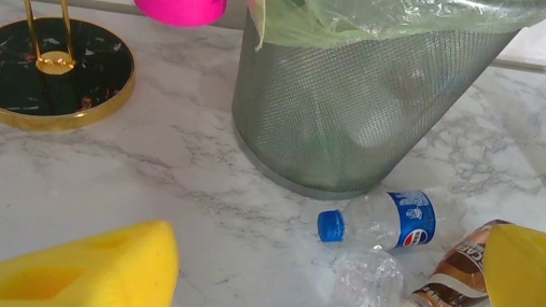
Would nudging the blue-capped bottle at (382, 218) a little to the right in the camera's view make the gap between the blue-capped bottle at (382, 218) and the gripper smaller or larger? Format: JSON
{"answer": "larger"}

From the wrist camera's view, which side of the brown-labelled bottle at (453, 282) faces toward the gripper: right or left? Format: JSON
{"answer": "left"}

